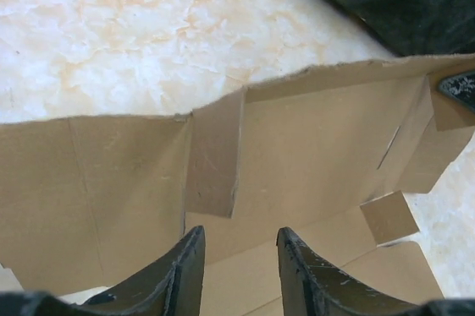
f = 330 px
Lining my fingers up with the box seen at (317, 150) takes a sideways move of 6.4 centimetres right.
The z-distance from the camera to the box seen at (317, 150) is 29.7 centimetres.
